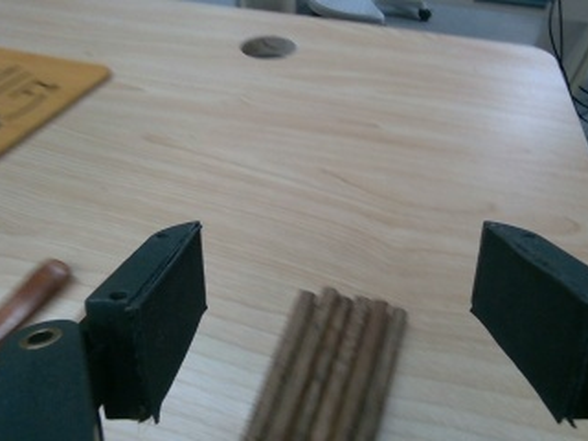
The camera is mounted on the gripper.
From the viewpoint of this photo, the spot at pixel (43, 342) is 2.5 in away.
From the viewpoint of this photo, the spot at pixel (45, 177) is 9.1 in away.
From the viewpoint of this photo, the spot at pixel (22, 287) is 6.8 in away.
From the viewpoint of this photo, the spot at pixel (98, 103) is 11.3 in away.
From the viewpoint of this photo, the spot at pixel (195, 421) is 5.5 in away.
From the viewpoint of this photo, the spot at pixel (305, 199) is 8.6 in away.
